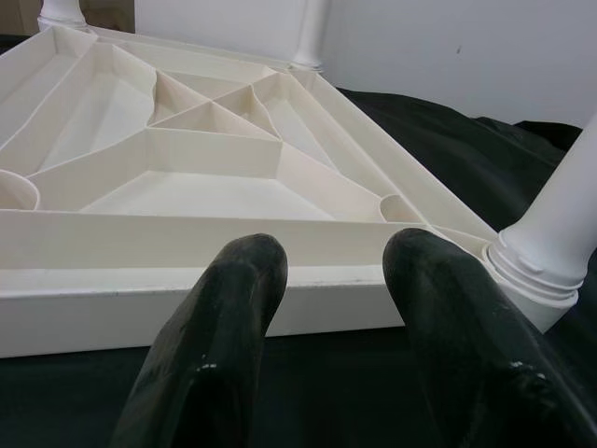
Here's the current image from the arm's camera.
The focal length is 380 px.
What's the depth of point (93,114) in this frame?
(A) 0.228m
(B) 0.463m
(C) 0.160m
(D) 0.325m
D
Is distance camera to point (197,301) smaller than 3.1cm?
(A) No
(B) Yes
A
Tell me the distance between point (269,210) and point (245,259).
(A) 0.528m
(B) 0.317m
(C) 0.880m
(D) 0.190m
D
